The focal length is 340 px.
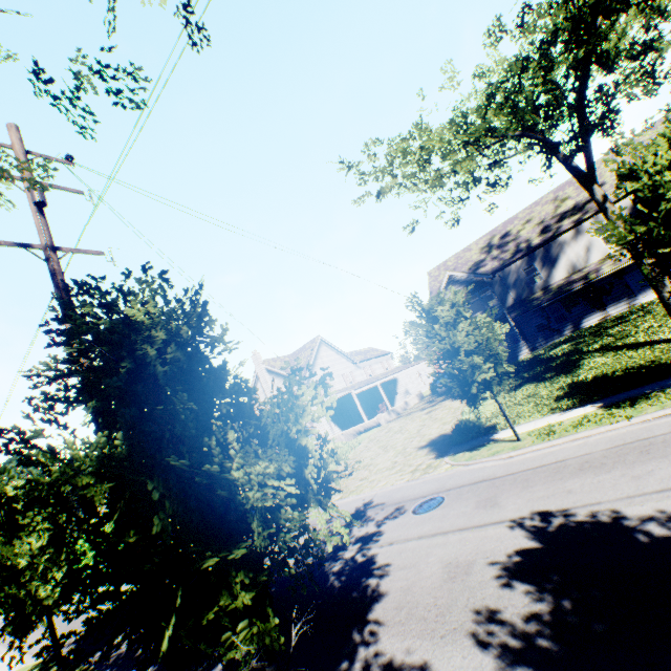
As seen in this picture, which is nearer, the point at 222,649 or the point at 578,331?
the point at 222,649

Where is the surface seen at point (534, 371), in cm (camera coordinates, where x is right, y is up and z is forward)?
(1164, -212, 1966)

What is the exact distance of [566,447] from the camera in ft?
32.6

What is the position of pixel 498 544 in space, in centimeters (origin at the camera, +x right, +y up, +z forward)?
(332, -425, 682)

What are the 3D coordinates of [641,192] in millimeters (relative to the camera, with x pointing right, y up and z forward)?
(8618, 4036, 9461)

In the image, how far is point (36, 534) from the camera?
34.6ft

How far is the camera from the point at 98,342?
149 inches

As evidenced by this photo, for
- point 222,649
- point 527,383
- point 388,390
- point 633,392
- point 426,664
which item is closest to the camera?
point 222,649

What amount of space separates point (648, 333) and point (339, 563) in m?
17.6

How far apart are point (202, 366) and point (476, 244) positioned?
107 feet

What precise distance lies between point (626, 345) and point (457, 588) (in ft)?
52.2

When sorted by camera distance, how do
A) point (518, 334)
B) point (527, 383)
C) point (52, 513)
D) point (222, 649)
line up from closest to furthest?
point (222, 649)
point (52, 513)
point (527, 383)
point (518, 334)

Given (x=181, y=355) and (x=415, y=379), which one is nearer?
(x=181, y=355)

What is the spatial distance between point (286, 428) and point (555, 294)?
2637 centimetres

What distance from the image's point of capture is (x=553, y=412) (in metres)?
13.4

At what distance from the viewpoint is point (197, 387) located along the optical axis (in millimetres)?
4051

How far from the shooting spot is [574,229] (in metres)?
24.2

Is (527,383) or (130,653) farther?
(527,383)

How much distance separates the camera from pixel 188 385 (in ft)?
13.7

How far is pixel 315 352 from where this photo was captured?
38.1 metres

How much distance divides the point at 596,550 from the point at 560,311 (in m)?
24.2

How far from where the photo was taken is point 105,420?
3.45 metres

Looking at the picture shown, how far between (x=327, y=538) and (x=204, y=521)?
4.67ft
